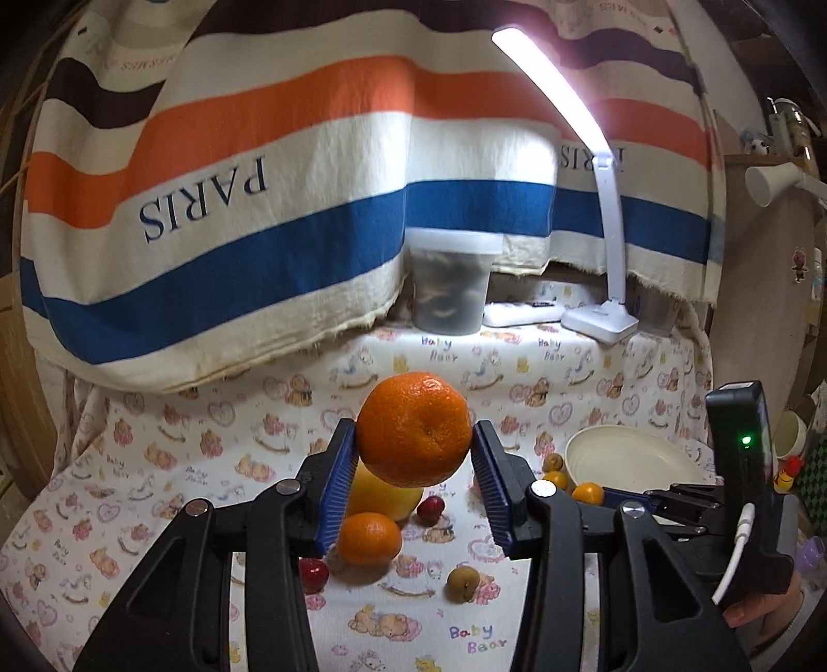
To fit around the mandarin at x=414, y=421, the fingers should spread 4.2 cm.
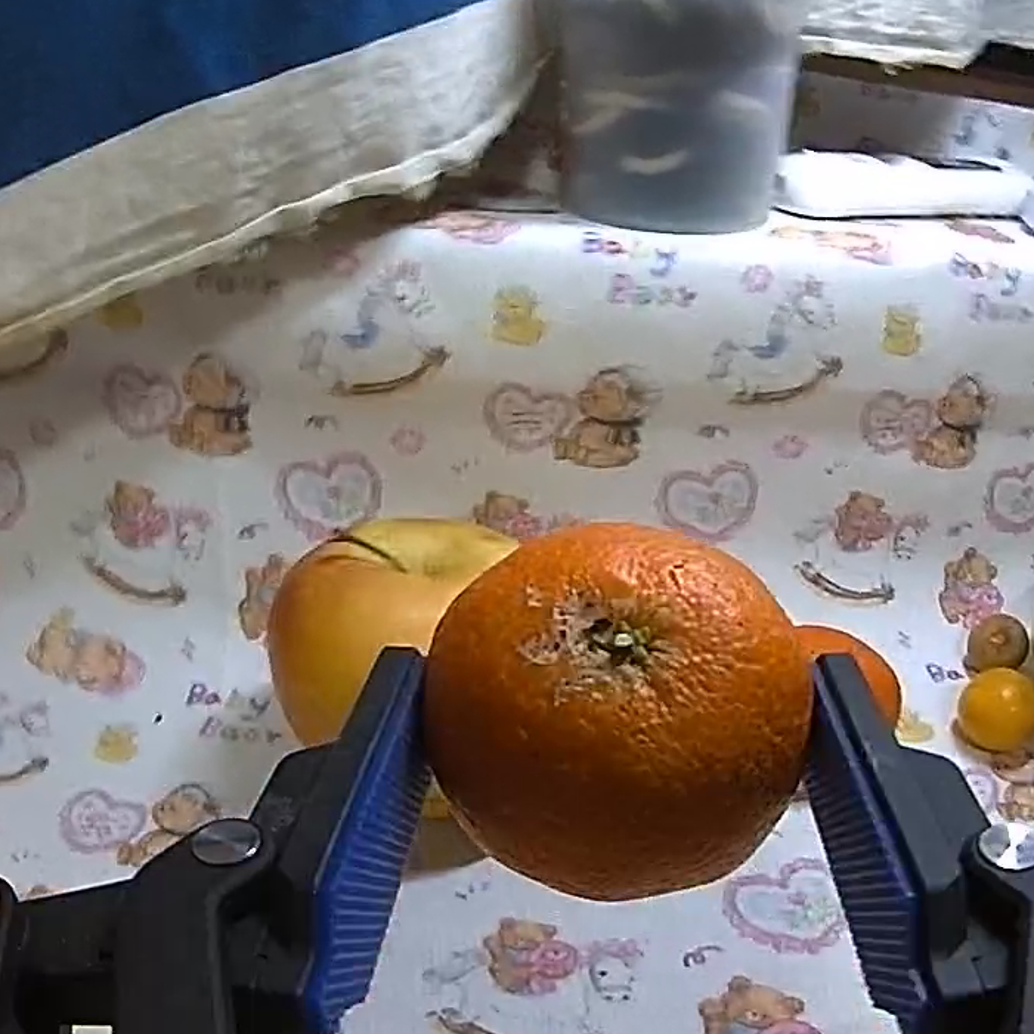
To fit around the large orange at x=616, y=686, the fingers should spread 4.5 cm.
